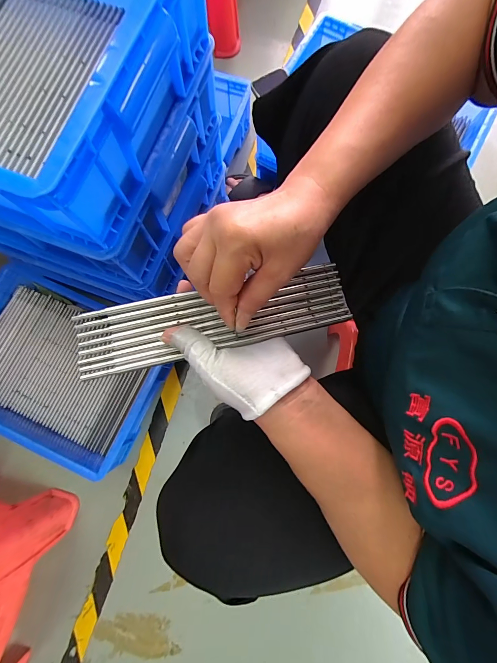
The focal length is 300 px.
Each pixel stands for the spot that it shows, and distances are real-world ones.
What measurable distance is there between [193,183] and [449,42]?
1.087ft

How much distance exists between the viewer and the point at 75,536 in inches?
24.72

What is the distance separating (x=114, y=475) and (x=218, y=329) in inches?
22.00

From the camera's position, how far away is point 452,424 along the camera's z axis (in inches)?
6.72

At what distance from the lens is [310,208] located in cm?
21.3

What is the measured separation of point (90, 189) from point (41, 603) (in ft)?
2.67

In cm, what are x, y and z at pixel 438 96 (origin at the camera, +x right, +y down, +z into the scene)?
(15.1, -18.6, 23.6)

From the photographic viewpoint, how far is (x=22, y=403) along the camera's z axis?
63.8 centimetres

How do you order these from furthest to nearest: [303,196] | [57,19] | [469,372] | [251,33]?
[251,33] → [57,19] → [303,196] → [469,372]

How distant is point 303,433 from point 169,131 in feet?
1.14

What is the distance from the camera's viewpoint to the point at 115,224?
12.11 inches

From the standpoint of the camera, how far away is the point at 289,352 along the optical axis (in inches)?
10.27

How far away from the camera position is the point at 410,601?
8.77 inches

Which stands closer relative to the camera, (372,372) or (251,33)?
(372,372)

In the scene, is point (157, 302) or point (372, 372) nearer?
point (157, 302)

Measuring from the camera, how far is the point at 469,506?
154 millimetres

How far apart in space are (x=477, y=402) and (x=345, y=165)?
177 mm

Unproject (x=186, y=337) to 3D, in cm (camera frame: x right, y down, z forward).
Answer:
(-5.1, 0.5, 24.8)

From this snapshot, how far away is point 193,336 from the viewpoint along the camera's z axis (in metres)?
0.25

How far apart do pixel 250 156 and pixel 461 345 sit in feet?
2.52

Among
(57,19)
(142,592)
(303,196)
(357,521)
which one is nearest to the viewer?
(303,196)

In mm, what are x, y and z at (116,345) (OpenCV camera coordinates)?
(-118, 13, 266)

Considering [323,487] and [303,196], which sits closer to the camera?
[303,196]
